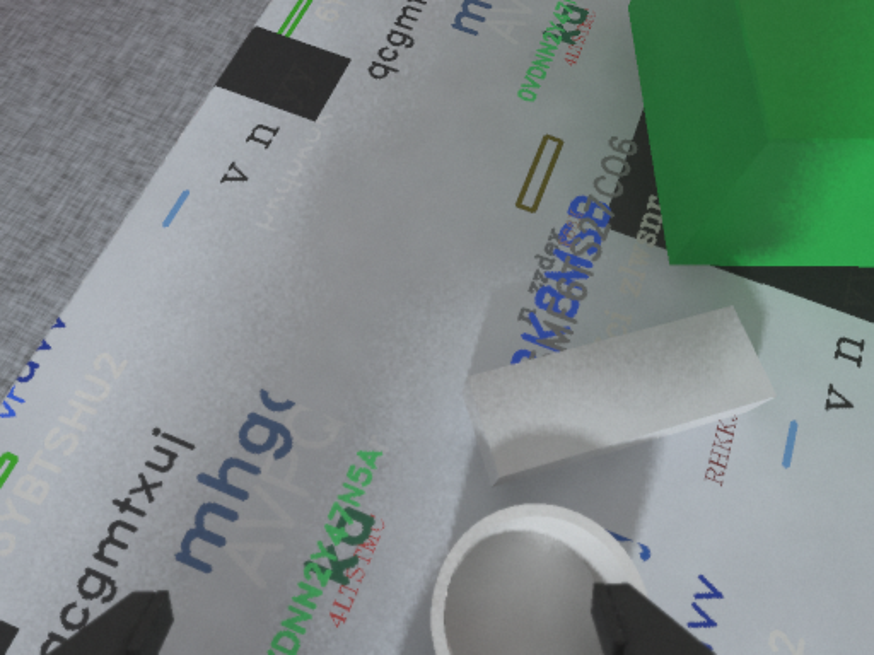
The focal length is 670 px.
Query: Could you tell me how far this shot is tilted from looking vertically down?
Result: 22°
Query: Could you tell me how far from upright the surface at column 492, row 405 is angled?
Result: 90°
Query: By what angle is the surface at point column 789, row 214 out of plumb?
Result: 0°
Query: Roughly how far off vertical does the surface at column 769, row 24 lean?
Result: 90°
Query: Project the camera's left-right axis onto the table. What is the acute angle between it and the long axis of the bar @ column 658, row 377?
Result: 16°
